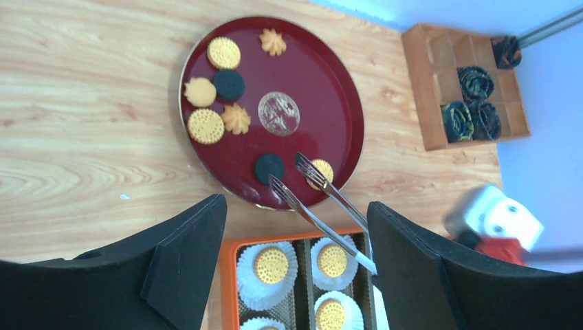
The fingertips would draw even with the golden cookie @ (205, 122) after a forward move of 216 mm.
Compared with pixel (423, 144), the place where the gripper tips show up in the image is lower.
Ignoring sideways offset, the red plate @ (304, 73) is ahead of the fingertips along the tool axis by 359 mm.
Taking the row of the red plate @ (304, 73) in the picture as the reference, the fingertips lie below it.
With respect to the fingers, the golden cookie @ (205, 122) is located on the left.
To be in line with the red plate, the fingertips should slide 8 mm to the right.
